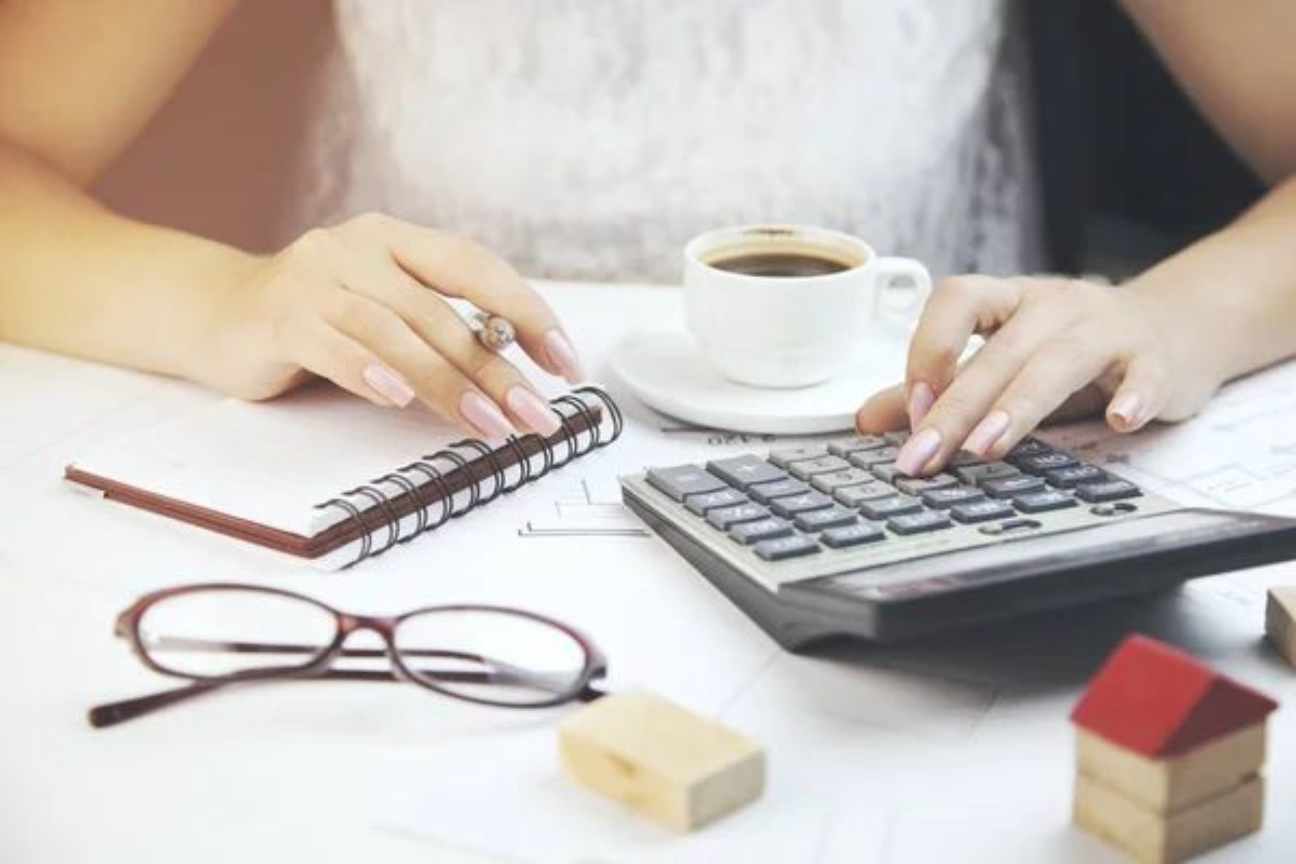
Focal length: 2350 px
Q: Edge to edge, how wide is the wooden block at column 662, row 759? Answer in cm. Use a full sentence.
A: Width-wise, the wooden block at column 662, row 759 comes in at 3.1 cm.
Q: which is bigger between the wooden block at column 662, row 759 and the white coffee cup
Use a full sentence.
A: The larger object between the wooden block at column 662, row 759 and the white coffee cup turns out to be the white coffee cup.
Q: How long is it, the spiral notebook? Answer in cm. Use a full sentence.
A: In the real world, the longest dimension of the spiral notebook is about 19.1 cm.
